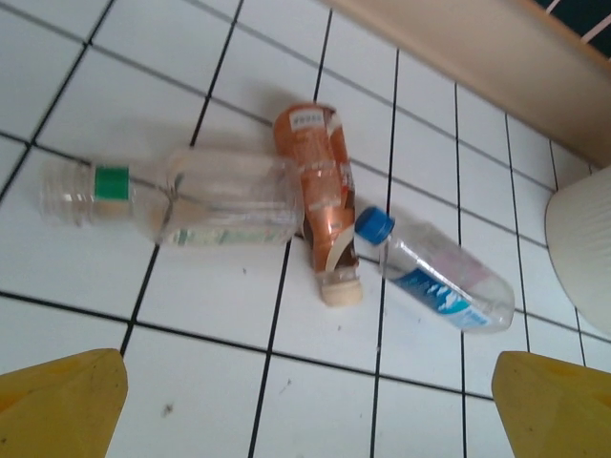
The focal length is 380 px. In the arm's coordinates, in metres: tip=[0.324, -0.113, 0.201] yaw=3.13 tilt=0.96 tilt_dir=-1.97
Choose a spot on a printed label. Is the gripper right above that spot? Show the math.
Printed label: pixel (440, 298)
Going straight down, the gripper lands at: (172, 380)
Error right in the picture ≈ 0.206 m
Error up in the picture ≈ 0.067 m
Picture right, in the arm's axes = (cos(yaw), sin(yaw)) = (cos(3.13), sin(3.13)) = (-1.000, 0.012)
Picture up, in the arm's axes = (-sin(yaw), cos(yaw)) = (-0.012, -1.000)
Move = error right · picture right + error up · picture up = 0.206 · (-1.000, 0.012) + 0.067 · (-0.012, -1.000) = (-0.207, -0.065) m
New position = tip + move = (0.324, -0.113) + (-0.207, -0.065) = (0.117, -0.178) m
Length of the move = √((-0.207)² + (-0.065)²) = 0.217 m
Lined up (within 0.02 m)? 0.217 ≥ 0.02, so no
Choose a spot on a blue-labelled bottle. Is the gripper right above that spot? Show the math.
Blue-labelled bottle: pixel (423, 261)
Going straight down, the gripper lands at: (172, 380)
Error right in the picture ≈ 0.183 m
Error up in the picture ≈ 0.094 m
Picture right, in the arm's axes = (cos(yaw), sin(yaw)) = (cos(3.13), sin(3.13)) = (-1.000, 0.012)
Picture up, in the arm's axes = (-sin(yaw), cos(yaw)) = (-0.012, -1.000)
Move = error right · picture right + error up · picture up = 0.183 · (-1.000, 0.012) + 0.094 · (-0.012, -1.000) = (-0.184, -0.092) m
New position = tip + move = (0.324, -0.113) + (-0.184, -0.092) = (0.140, -0.205) m
Length of the move = √((-0.184)² + (-0.092)²) = 0.206 m
Lined up (within 0.02 m)? 0.206 ≥ 0.02, so no
